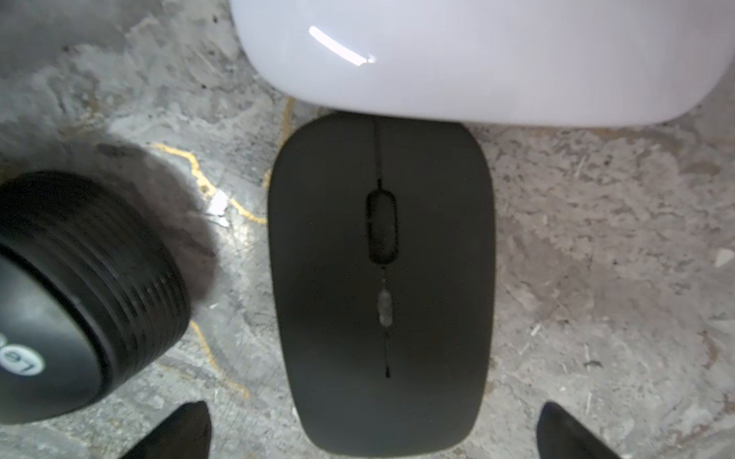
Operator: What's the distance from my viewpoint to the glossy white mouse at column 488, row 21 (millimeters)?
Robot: 64 mm from the camera.
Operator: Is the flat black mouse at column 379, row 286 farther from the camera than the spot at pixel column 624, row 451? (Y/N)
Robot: N
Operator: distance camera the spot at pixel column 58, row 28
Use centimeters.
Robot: It's 8.7 cm away.
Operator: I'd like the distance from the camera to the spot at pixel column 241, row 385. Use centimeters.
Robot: Roughly 13.1 cm.
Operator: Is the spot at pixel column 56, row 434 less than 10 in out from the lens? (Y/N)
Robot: Y
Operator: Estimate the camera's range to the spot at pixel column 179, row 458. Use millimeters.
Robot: Roughly 75 mm.
